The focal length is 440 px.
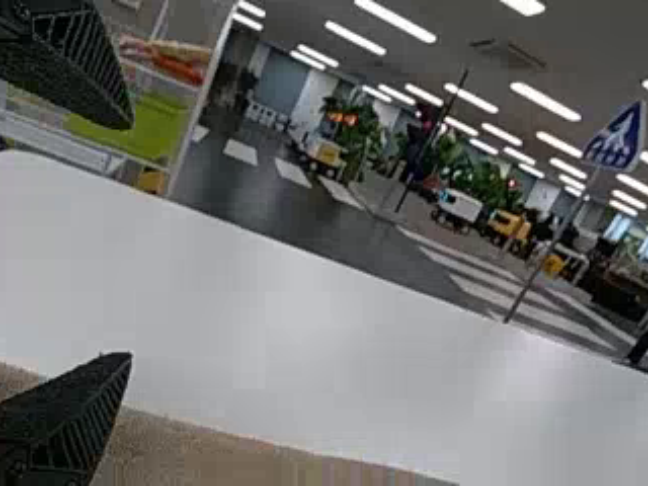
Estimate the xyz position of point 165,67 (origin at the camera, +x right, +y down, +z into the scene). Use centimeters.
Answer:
(-49.1, -54.1, 132.5)

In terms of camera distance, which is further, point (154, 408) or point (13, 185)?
point (13, 185)

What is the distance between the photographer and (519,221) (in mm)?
6870

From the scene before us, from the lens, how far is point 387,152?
7.04 m

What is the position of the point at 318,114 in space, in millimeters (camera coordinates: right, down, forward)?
(-89, -2088, 7106)

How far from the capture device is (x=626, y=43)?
3873mm

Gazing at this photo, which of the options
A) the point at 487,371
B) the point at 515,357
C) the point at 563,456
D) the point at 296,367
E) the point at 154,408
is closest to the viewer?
the point at 154,408

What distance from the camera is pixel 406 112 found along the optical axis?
7.07 metres

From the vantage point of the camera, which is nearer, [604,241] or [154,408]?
[154,408]

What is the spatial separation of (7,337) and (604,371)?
2.848 feet

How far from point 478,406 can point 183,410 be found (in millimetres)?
311

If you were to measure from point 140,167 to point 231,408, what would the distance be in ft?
6.47

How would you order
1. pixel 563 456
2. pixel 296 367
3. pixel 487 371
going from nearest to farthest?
1. pixel 296 367
2. pixel 563 456
3. pixel 487 371

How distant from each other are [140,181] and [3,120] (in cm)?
58.9

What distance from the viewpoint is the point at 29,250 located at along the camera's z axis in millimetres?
351

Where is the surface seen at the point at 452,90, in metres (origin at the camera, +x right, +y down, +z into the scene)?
(1.903, -2.275, 6.568)

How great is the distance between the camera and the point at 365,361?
430 mm

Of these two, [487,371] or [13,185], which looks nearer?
[13,185]

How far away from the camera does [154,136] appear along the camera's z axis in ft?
4.57

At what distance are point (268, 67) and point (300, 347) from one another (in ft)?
23.43

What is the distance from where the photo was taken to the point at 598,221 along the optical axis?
259.73 inches

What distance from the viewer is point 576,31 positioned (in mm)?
4057

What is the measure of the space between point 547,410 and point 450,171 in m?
6.70
